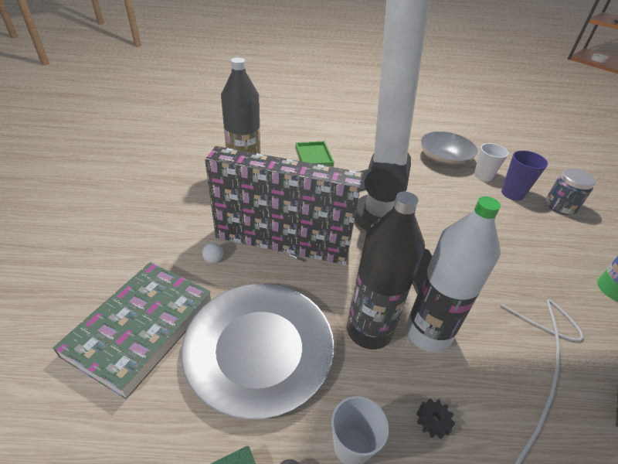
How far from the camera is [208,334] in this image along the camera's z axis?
0.707 meters

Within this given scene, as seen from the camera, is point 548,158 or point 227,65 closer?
point 548,158

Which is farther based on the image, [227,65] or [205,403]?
[227,65]

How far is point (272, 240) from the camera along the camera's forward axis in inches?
33.99

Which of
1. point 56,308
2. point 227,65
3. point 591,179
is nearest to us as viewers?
point 56,308

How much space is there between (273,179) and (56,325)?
0.473m

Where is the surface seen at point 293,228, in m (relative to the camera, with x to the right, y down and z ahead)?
(-0.033, -0.007, 0.826)

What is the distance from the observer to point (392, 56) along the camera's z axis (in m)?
0.703

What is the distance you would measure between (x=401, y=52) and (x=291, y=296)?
0.486m

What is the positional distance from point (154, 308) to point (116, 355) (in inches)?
3.93

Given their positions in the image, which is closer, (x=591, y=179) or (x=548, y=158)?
(x=591, y=179)

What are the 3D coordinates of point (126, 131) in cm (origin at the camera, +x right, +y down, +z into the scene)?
(-56.2, -31.0, 122.0)

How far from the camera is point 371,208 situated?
934 mm

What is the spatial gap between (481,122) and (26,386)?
1461mm

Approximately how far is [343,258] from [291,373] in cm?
27.6

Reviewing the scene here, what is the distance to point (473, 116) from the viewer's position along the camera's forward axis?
4.730 feet

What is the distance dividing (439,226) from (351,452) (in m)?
0.615

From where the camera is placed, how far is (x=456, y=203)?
3.446 ft

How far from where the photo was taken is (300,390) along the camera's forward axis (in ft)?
2.088

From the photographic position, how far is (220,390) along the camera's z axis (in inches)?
24.93

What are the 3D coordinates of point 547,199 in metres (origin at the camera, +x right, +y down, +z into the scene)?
(0.639, -0.088, 1.064)

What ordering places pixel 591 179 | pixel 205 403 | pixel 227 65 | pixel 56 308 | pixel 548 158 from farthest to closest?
pixel 227 65
pixel 548 158
pixel 591 179
pixel 56 308
pixel 205 403

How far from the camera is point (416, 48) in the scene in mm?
691
